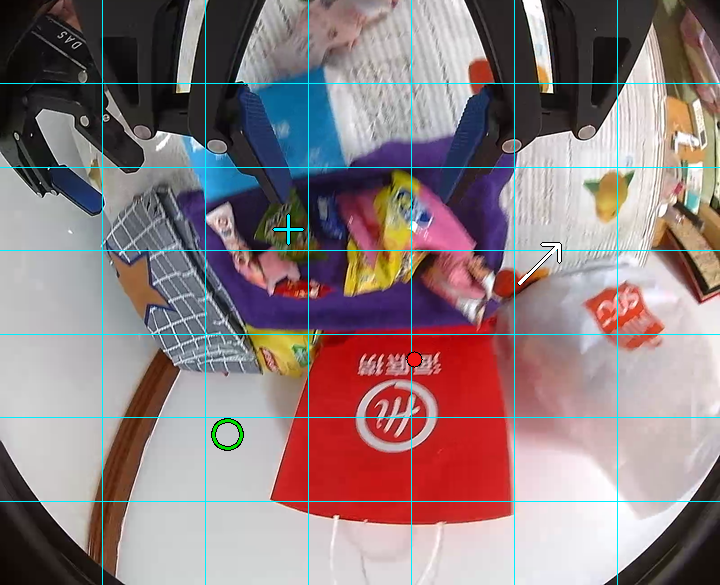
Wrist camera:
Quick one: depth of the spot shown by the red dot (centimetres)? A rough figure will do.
approx. 31 centimeters
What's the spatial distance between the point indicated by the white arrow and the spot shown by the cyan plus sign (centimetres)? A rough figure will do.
approx. 31 centimeters
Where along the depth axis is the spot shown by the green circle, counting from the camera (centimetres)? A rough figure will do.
approx. 40 centimeters
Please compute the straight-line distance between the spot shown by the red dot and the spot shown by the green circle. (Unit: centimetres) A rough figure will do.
approx. 38 centimeters
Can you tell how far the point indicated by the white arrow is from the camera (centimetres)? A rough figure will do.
approx. 27 centimeters
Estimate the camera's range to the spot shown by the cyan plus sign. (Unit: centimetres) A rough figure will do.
approx. 27 centimeters
